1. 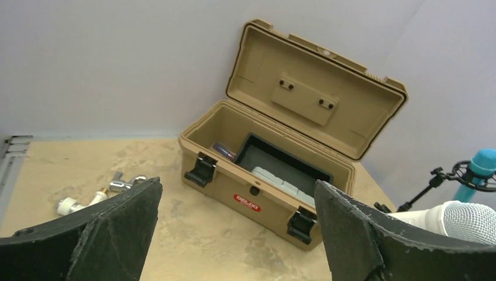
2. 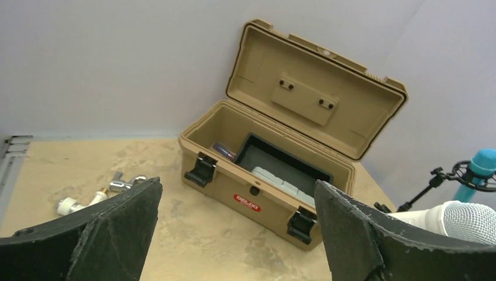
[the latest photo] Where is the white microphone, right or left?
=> right
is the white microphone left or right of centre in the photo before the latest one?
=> right
